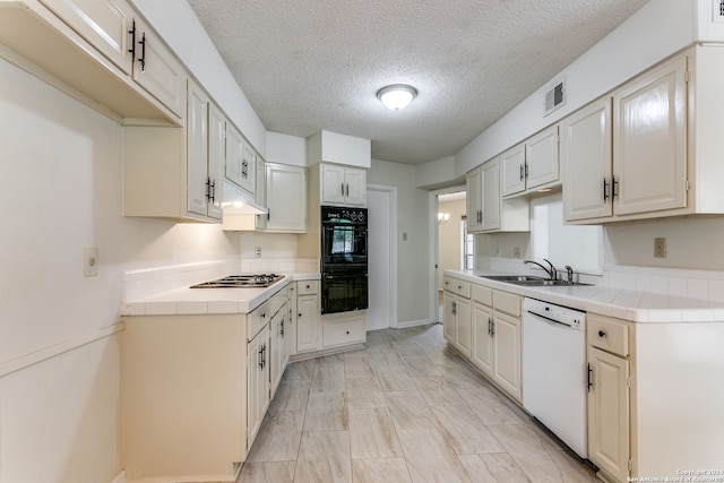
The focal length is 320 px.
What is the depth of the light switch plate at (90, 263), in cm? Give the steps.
Opposite edges: (91, 246), (91, 276)
Actual size ≈ 13.5 cm
Size in pixels = 276 - 246 = 30 px
Depth = focal length · actual size / size in pixels = 320 · 13.5 / 30 = 144.0 cm
